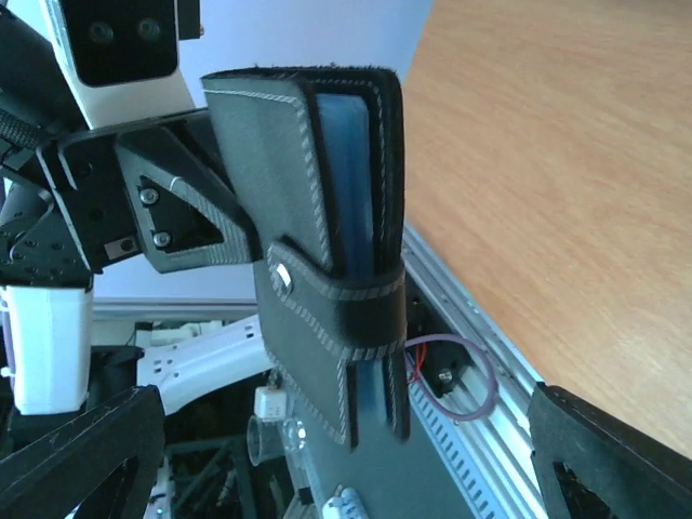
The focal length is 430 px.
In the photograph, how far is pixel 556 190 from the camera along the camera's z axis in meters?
0.377

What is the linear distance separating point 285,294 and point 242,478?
11.838 feet

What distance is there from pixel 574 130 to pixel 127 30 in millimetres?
348

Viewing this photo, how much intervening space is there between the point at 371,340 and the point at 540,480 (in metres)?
0.046

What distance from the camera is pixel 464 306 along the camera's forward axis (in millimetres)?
474

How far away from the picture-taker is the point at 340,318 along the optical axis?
0.098 metres

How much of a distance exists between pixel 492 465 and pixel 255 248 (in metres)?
0.387

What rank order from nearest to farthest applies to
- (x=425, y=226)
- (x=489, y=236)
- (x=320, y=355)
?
(x=320, y=355)
(x=489, y=236)
(x=425, y=226)

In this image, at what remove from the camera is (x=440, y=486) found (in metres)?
0.482

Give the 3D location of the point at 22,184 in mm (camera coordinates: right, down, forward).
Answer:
(-185, -42, 243)

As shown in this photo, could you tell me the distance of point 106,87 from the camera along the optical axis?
0.175 m

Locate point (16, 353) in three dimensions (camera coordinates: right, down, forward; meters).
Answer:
(-0.259, 0.077, 0.333)

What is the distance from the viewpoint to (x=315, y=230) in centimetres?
9.6

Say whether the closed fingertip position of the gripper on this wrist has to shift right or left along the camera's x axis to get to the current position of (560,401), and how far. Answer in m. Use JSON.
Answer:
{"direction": "right", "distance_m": 0.041}

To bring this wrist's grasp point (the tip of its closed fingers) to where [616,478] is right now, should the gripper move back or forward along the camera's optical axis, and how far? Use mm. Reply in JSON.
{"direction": "back", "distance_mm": 31}

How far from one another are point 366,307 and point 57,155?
0.524 ft

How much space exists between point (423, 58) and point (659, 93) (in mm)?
318

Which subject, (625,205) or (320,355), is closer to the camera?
(320,355)

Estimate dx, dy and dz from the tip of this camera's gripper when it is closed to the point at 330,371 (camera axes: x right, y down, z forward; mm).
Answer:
(-4, -4, 16)

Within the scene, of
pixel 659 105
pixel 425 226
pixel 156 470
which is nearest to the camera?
pixel 156 470

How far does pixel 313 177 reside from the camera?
8.9 cm

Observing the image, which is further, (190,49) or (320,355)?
(190,49)

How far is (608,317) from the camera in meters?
0.331

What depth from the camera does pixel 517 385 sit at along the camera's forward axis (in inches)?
16.01

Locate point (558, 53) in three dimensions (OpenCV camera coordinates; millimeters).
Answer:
(195, -184, 381)

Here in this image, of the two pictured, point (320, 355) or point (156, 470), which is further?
point (320, 355)

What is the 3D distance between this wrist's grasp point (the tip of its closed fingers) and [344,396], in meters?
0.017
